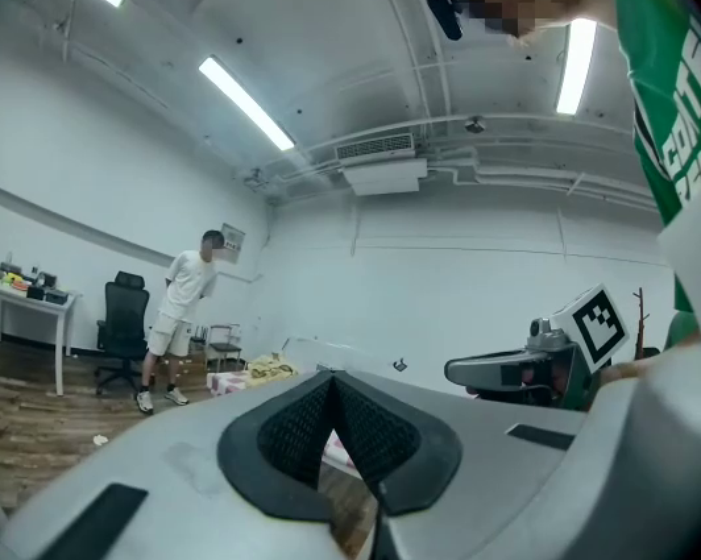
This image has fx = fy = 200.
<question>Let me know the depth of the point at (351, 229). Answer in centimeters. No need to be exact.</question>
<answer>278 cm</answer>
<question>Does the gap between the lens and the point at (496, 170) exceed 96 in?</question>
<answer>no</answer>
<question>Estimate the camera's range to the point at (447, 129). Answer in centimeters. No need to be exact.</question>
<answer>184 cm</answer>
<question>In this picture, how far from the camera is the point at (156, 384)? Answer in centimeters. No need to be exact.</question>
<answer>144 cm</answer>
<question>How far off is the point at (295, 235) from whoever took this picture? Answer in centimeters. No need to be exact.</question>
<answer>316 cm</answer>
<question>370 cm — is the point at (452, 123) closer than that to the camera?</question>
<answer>yes</answer>
